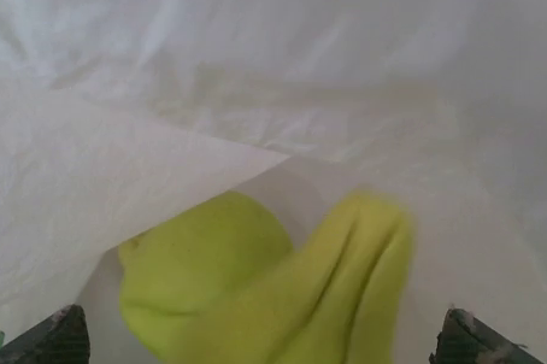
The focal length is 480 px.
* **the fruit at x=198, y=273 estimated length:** 7 cm.
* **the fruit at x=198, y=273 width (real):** 4 cm.
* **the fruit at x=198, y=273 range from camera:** 17 cm.
